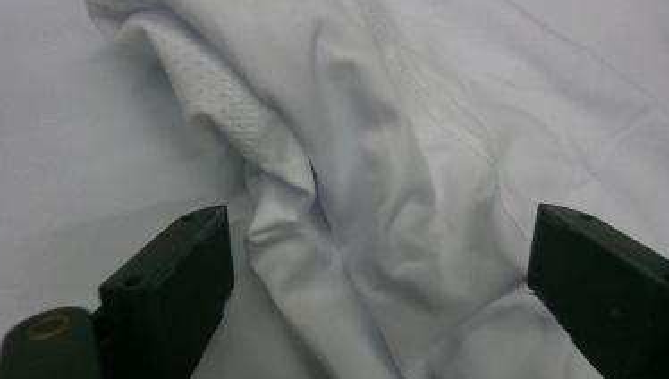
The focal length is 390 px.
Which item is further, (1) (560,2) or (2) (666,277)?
(1) (560,2)

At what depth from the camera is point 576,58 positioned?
0.16 meters

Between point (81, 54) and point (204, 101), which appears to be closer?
point (204, 101)

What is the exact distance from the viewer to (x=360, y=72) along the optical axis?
3.52 inches

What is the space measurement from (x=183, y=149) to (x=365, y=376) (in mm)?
77

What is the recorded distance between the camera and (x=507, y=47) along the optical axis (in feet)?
0.50

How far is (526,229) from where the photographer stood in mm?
115

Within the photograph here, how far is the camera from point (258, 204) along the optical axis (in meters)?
0.09

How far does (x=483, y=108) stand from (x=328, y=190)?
79 mm

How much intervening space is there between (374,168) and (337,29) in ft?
0.11

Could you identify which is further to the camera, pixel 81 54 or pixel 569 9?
pixel 569 9

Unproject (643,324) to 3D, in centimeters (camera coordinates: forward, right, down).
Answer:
(6.0, 5.0, 2.2)

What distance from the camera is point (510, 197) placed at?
5.04 inches

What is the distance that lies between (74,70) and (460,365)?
12.3cm

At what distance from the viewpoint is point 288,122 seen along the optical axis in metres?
0.09

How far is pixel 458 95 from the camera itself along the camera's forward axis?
0.14m

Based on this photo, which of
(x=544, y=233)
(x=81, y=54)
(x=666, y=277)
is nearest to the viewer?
(x=666, y=277)

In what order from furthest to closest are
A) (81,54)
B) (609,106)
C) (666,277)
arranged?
(609,106), (81,54), (666,277)

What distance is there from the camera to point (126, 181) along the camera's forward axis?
4.00 inches

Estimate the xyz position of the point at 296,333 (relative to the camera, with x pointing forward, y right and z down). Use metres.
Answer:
(0.101, -0.010, 0.038)

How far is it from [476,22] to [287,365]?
0.14 meters

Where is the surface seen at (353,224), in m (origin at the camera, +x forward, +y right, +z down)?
(0.096, 0.005, 0.009)

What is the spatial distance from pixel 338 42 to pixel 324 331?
7.1 cm
